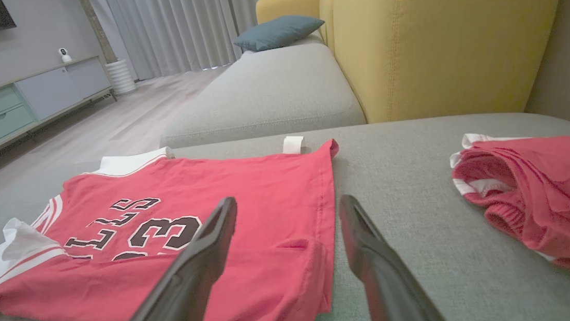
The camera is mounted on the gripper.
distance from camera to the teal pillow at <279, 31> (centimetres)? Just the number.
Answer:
159.8
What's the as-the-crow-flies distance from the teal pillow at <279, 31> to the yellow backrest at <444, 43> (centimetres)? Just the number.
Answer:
130.5
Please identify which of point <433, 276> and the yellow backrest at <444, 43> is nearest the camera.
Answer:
point <433, 276>
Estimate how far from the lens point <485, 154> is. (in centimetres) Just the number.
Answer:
21.5
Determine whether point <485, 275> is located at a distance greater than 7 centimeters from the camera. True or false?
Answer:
true
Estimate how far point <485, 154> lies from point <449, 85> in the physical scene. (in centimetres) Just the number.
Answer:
34.4
